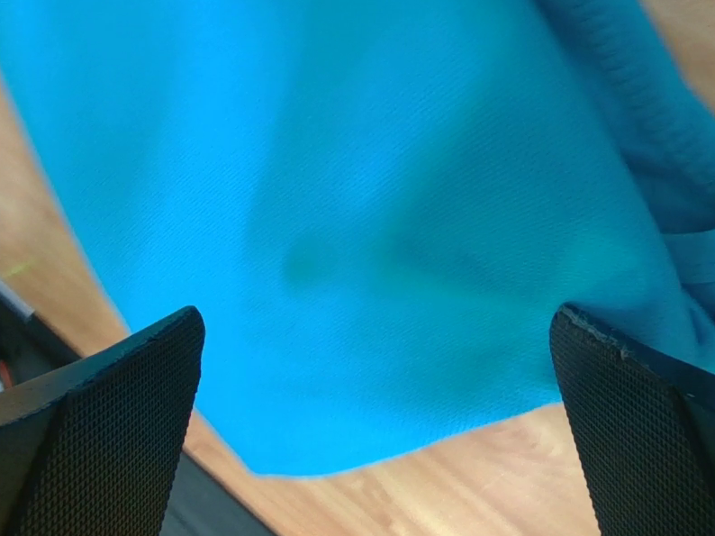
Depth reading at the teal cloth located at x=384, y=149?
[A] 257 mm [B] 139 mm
B
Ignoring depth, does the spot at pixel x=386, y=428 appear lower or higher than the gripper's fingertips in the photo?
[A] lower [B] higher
A
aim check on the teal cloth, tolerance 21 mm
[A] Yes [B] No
B
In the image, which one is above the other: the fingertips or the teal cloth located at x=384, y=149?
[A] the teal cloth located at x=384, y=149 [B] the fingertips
A
